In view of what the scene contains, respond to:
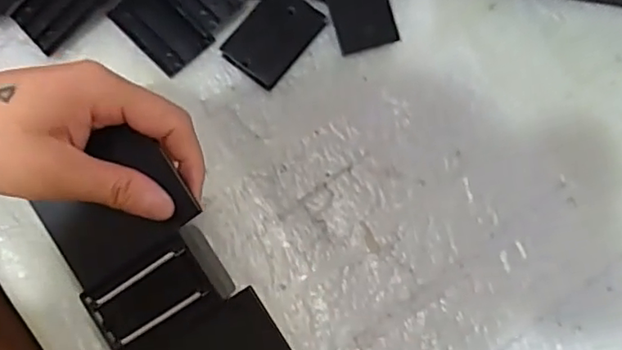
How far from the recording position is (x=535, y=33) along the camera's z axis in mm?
382

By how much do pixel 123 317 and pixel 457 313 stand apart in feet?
0.582

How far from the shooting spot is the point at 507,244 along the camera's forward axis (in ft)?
1.118

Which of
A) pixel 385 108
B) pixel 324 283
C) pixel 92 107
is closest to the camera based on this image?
pixel 92 107

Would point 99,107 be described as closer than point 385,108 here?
Yes

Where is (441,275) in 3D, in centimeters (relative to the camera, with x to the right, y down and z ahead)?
(7.0, 5.6, 32.9)

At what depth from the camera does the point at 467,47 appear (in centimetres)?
37.4

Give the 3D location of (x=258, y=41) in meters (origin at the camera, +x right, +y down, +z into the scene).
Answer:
(-0.032, -0.075, 0.347)

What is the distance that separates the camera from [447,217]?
0.338 m

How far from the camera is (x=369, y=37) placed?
356mm

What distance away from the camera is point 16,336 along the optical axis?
410 millimetres

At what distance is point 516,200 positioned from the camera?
347mm

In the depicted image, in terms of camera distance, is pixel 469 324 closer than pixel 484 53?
Yes

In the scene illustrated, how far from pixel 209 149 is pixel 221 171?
1.4 cm

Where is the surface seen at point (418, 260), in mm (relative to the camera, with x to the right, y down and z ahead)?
(57, 48, 329)

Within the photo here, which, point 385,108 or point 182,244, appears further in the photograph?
point 385,108

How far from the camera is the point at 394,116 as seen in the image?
13.87 inches

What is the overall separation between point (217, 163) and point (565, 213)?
196 mm

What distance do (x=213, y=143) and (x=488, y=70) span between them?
0.167 metres

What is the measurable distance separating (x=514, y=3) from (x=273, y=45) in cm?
14.8

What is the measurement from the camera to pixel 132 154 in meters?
0.265

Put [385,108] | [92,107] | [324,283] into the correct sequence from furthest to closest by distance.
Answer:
[385,108] → [324,283] → [92,107]
